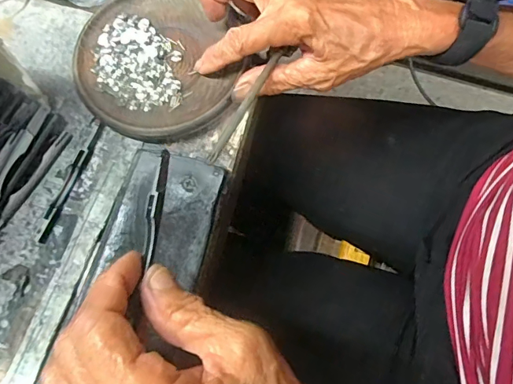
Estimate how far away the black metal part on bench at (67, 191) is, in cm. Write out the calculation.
Opposite edges: (100, 124), (38, 242)
Real span ≈ 8.3 cm
Apparent span = √((100 - 38)² + (242 - 124)²) = 133 px
Focal length ≈ 440 px
Distance from the camera = focal length × real span / apparent span = 440 × 8.3 / 133 = 27.5 cm
